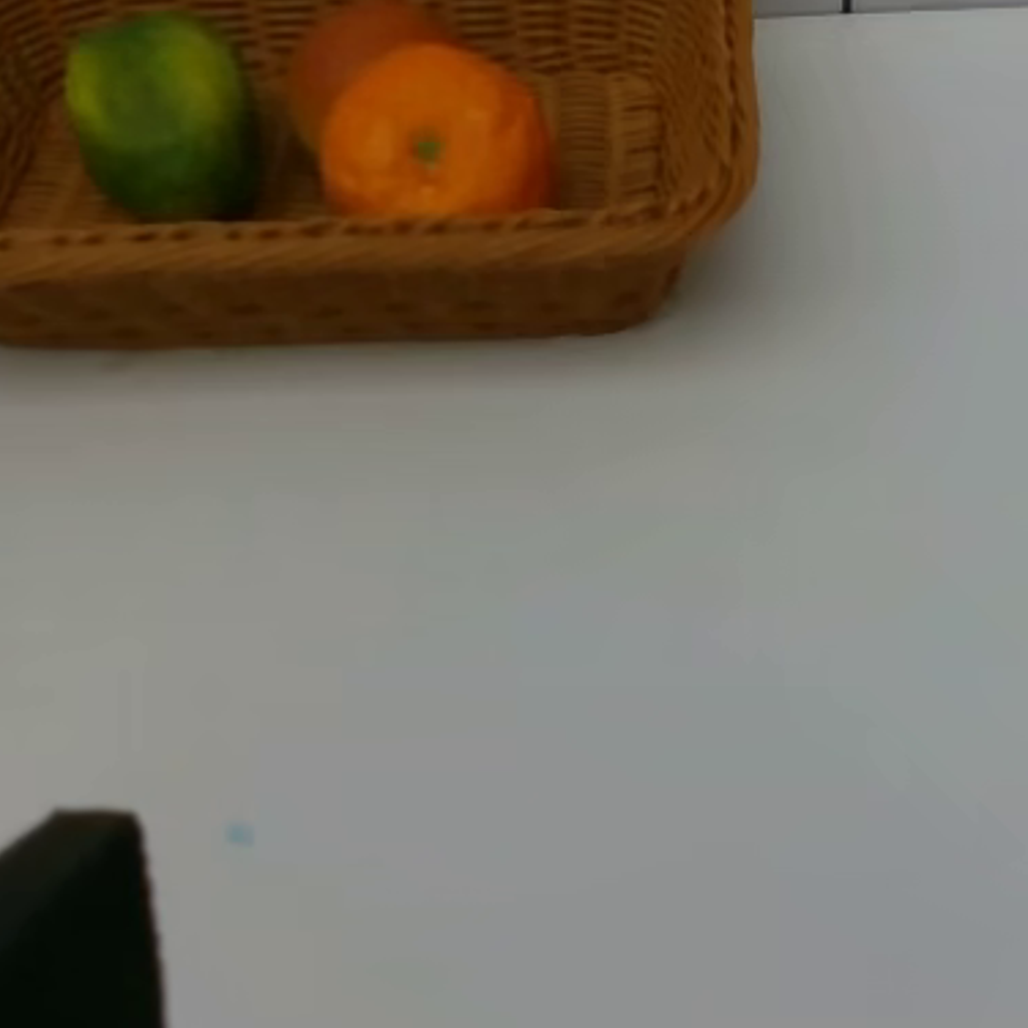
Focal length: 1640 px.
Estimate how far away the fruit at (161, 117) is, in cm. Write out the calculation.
Physical size: about 5.8 cm
Edge pixels: (73, 124), (256, 110)
Apparent size = sqrt((256 - 73)^2 + (124 - 110)^2) = 184 px
Depth = focal length * physical size / apparent size = 1640 * 5.8 / 184 = 51.7 cm
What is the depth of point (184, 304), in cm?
52.1
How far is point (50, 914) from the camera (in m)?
0.102
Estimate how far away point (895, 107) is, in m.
0.641
